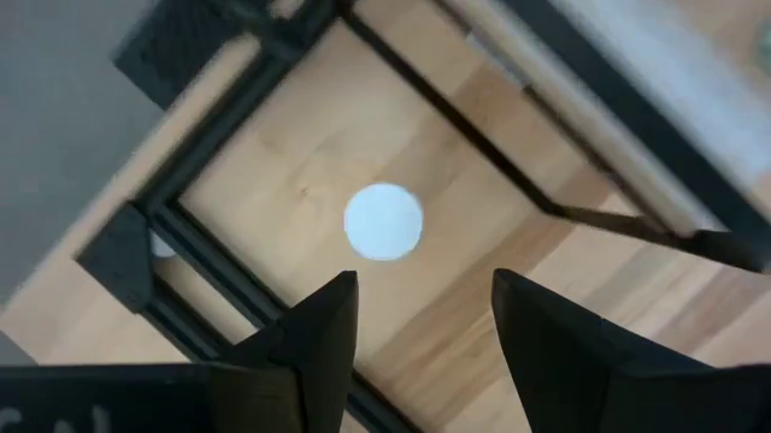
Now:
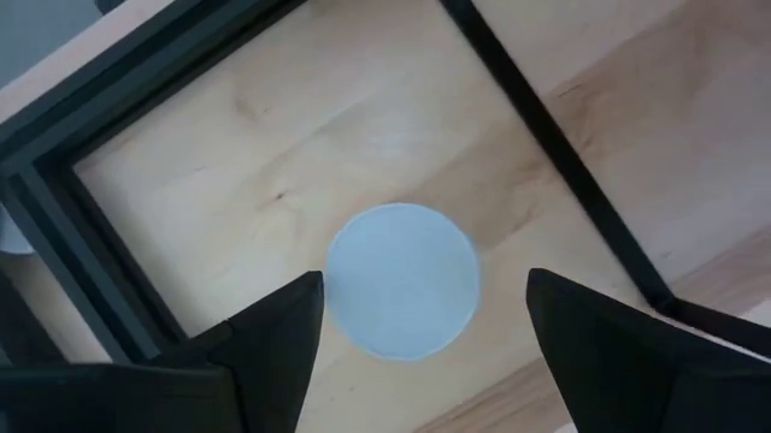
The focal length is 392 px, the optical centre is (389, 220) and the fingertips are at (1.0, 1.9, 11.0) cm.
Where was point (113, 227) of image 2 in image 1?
[212, 233]
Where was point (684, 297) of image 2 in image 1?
[564, 203]
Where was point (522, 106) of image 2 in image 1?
[438, 105]
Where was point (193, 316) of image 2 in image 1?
[274, 280]
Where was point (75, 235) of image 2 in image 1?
[195, 239]
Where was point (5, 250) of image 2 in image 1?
[159, 256]
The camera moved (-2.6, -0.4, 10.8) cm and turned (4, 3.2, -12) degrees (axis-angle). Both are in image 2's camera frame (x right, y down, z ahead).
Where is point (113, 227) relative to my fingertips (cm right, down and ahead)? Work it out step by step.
Same point in image 1: (212, 233)
Lens distortion: small
With the camera's turn undone = (212, 233) rotated by (-4, -3.2, 12) degrees = (183, 220)
Disparity in x = 183 - 113 = 70 px
Pixels from centre = 183 - 389 = -206 px
Depth = (focal length · move right - pixels from centre · move ahead) / disparity = (392 · (-2.6) - (-206) · 10.8) / 70 = (-1019.2 - (-2224.8)) / 70 = 1205.6 / 70 = 17.2 cm
Right of the camera ≈ -12.3 cm
Down from the camera ≈ 0.3 cm
Offset = (right, down, depth) - fingertips = (-12.3, 0.3, 17.2) - (1.0, 1.9, 11.0) = (-13.3, -1.6, 6.2) cm
If I closed now, would that point be between the fingertips? no
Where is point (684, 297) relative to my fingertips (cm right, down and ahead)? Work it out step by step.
Same point in image 1: (564, 203)
Lens distortion: small
With the camera's turn undone = (564, 203) rotated by (-4, -3.2, 12) degrees = (536, 264)
Disparity in x = 536 - 684 = -148 px
Pixels from centre = 536 - 389 = 147 px
Depth = (focal length · move right - pixels from centre · move ahead) / disparity = (392 · (-2.6) - 147 · 10.8) / (-148) = (-1019.2 - 1587.6) / (-148) = -2606.8 / (-148) = 17.6 cm
Right of the camera ≈ 13.5 cm
Down from the camera ≈ 3.5 cm
Offset = (right, down, depth) - fingertips = (13.5, 3.5, 17.6) - (1.0, 1.9, 11.0) = (12.5, 1.6, 6.6) cm
If I closed now, would that point be between the fingertips? no
